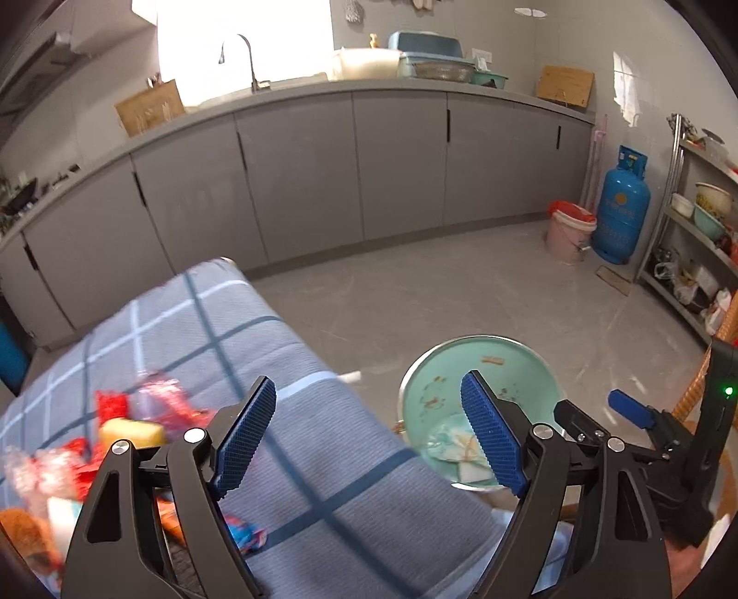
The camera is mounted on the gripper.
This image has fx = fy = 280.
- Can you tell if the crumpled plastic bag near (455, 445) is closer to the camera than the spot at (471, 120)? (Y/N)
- Y
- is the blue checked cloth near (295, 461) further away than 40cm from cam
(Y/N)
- N
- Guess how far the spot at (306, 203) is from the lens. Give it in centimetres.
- Roughly 105.6cm from the viewpoint.
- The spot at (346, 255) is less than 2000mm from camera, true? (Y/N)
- Y
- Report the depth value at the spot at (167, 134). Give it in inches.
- 27.1in or so.
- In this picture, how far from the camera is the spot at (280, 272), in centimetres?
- Looks like 123.1cm.
